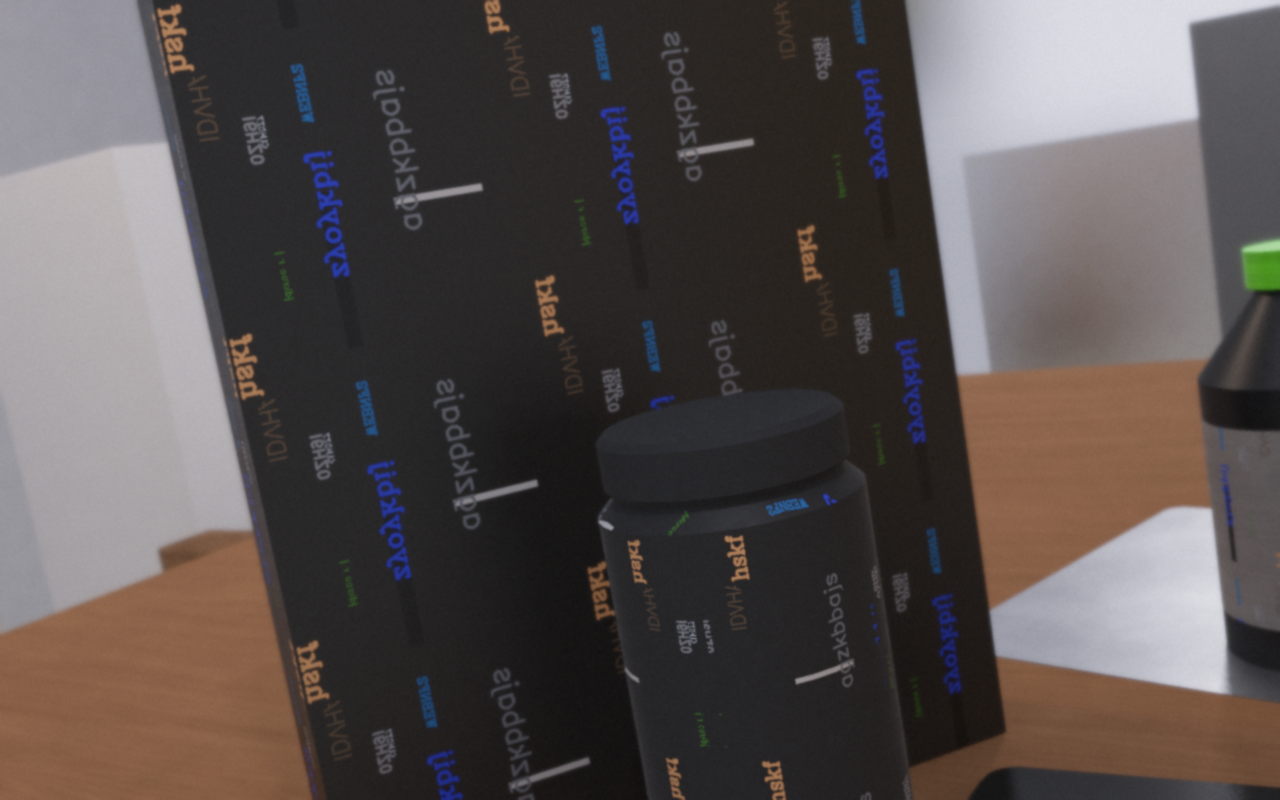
Distance of pixel [1150, 206] from the lens? Tell me briefly.

122.8 inches or so.

How distant is the jar located at [751, 602] from pixel [1150, 206]? Tell me briefly.

About 121.1 inches, straight-line.

Estimate depth: the jar located at [751, 602]. Tell me briefly.

Roughly 11.9 inches.

So which is further, pixel [1083, 217] or pixel [556, 390]? Tell me briefly.

pixel [1083, 217]

Give me the depth of pixel [745, 732]. Tell me briefly.

About 12.1 inches from the camera.

Figure out whether pixel [621, 697] or pixel [1048, 446] is nearer the camera. Tell me briefly.

The nearer one is pixel [621, 697].

What depth does the camera see pixel [454, 738] at? Tell me briefly.

Depth: 15.2 inches.

How far does pixel [621, 697] sit from pixel [1048, 446]? Tell me briefly.

I'd say 20.3 inches.

